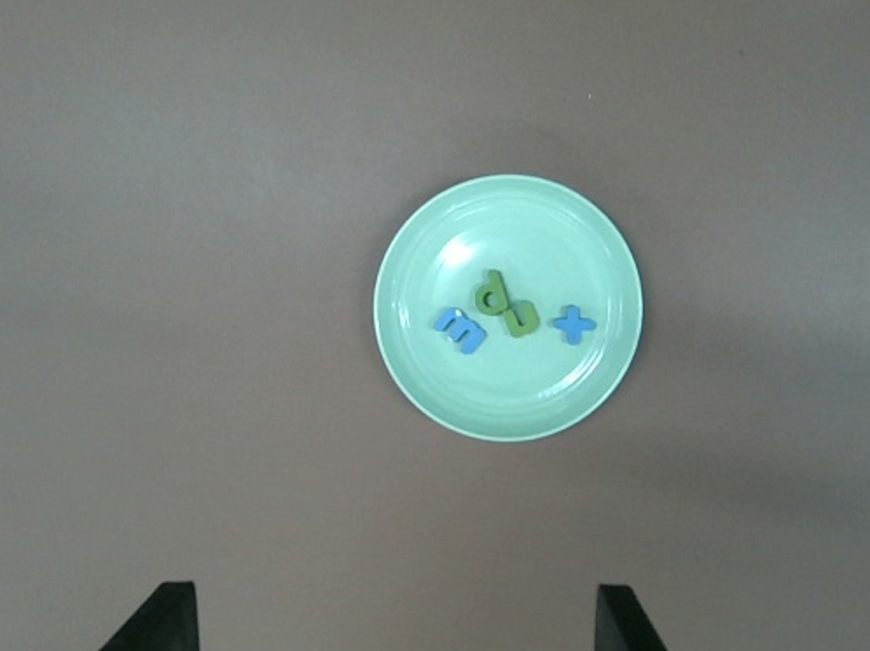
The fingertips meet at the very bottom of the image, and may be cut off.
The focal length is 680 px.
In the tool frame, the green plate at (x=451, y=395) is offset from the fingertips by 20 mm right, 7 mm up and 374 mm forward.
